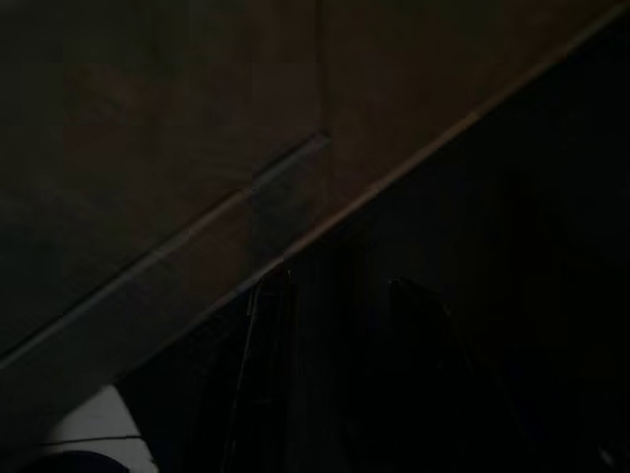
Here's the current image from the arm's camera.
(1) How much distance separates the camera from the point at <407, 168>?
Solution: 707 millimeters
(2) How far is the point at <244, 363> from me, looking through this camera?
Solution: 72 millimeters
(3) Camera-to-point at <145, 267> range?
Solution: 401 millimeters
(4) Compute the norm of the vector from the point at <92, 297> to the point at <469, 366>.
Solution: 396 millimeters
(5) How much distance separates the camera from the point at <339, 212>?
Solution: 667 millimeters
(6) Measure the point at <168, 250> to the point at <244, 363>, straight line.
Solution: 357 millimeters
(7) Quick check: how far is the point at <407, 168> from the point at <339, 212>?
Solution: 152 millimeters
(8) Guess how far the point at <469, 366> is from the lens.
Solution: 75 millimeters
